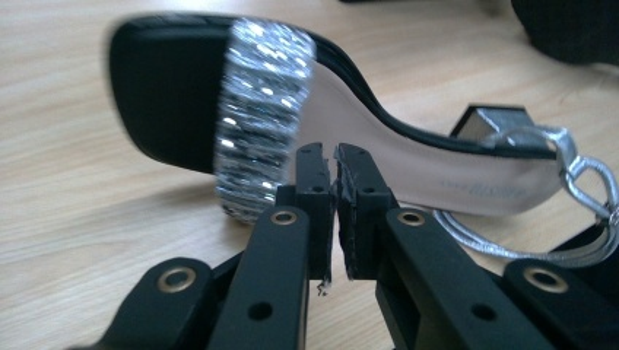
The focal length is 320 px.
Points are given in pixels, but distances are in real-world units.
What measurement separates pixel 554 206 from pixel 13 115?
0.366 metres

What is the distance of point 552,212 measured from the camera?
0.237 meters

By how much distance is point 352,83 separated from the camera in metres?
0.145

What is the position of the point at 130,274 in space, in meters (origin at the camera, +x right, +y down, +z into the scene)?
(-0.089, 0.050, 0.156)

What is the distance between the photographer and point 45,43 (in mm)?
209

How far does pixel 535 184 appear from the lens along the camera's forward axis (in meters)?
0.182

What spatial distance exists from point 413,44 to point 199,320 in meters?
0.307

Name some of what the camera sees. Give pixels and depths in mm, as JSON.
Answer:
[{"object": "sandal", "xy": [351, 110], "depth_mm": 152}]

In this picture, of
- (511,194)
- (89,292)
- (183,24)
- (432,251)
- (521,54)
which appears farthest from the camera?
(521,54)

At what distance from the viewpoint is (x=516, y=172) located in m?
0.175

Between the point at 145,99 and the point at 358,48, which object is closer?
the point at 145,99

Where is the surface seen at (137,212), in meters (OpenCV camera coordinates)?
(-0.093, 0.020, 0.171)

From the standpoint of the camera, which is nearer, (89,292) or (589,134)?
(89,292)

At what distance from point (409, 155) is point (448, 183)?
1.27 inches

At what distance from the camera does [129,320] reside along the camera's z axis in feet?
0.169

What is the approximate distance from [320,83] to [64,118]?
15.8 cm

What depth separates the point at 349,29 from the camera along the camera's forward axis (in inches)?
11.26

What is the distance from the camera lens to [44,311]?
5.60 inches
